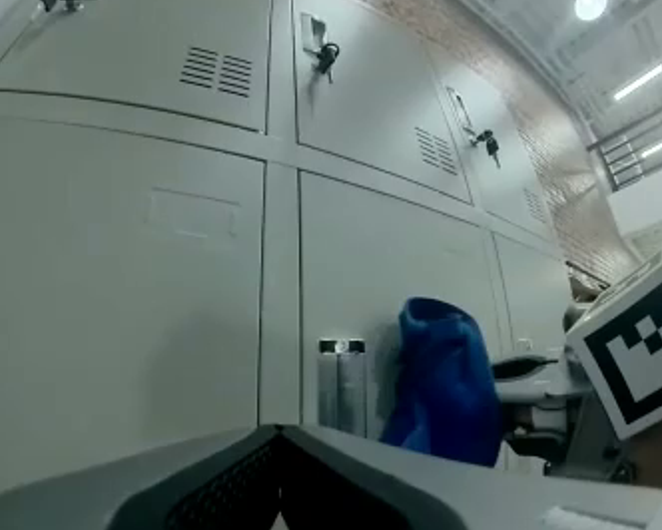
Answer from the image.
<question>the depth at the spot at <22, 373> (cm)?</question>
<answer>10.9 centimeters</answer>
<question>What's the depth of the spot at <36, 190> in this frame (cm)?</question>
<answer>14.3 centimeters</answer>
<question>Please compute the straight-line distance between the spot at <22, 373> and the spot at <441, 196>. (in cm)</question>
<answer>42.4 centimeters</answer>
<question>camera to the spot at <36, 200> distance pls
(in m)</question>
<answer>0.141 meters</answer>
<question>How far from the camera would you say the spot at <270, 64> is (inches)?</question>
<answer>11.7 inches</answer>
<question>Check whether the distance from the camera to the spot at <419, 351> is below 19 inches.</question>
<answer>yes</answer>
